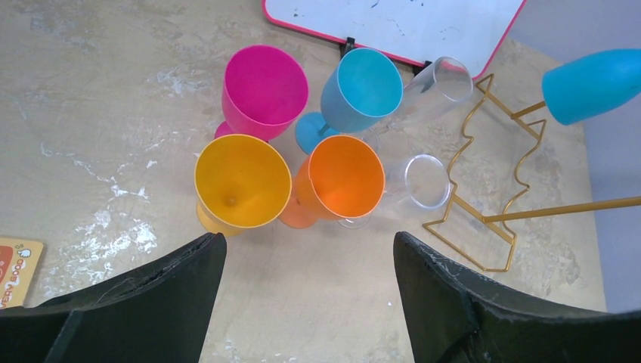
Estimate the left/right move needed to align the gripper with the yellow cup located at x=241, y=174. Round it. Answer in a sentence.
Measured sideways from the fingers, the position of the yellow cup located at x=241, y=174 is 8cm left.
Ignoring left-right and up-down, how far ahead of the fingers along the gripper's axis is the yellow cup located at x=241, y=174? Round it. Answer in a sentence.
Along the gripper's pointing direction, the yellow cup located at x=241, y=174 lies ahead of the fingertips by 16cm.
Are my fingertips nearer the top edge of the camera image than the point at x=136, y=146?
No.
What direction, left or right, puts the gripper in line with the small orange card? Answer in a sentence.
Relative to my fingers, the small orange card is on my left.
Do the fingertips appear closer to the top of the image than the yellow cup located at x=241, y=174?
No.
